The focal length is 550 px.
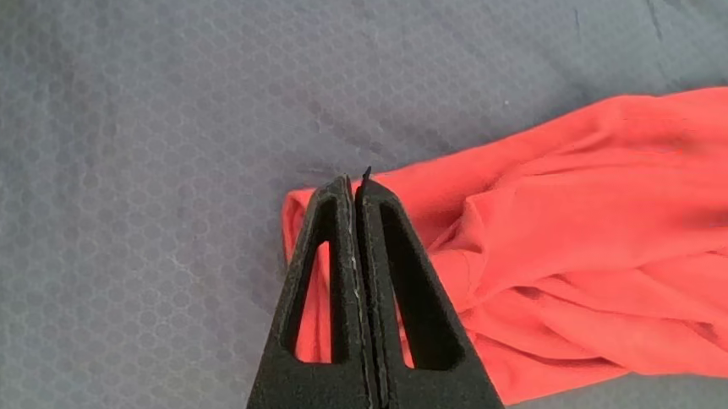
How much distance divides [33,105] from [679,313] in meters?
0.316

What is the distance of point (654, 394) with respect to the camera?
32.2cm

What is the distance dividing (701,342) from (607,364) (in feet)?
0.177

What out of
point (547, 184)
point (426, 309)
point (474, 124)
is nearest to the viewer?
point (426, 309)

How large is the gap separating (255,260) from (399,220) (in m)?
0.138

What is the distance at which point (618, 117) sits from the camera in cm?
29.2

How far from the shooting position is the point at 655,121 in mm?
298

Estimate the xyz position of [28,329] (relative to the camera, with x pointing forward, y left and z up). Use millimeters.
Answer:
(204, 133, -50)

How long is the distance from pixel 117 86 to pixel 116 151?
2.9 cm

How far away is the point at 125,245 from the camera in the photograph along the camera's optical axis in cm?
21.7

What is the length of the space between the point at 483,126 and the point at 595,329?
0.114 m

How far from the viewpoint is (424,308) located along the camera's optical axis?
0.099m

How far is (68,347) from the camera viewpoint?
0.681 feet

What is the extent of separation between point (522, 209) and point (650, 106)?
0.362 feet

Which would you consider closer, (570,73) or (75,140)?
(75,140)

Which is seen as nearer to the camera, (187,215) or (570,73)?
(187,215)

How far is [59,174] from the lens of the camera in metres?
0.213

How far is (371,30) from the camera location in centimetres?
28.1

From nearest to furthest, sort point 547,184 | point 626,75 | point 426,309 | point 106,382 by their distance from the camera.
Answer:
point 426,309
point 106,382
point 547,184
point 626,75

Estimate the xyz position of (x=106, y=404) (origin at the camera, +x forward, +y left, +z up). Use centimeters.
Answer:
(21.3, 10.5, -8.2)

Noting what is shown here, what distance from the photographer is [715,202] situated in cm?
29.7

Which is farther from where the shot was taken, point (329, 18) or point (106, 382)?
point (329, 18)

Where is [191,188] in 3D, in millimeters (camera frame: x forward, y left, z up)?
(230, 74, 7)
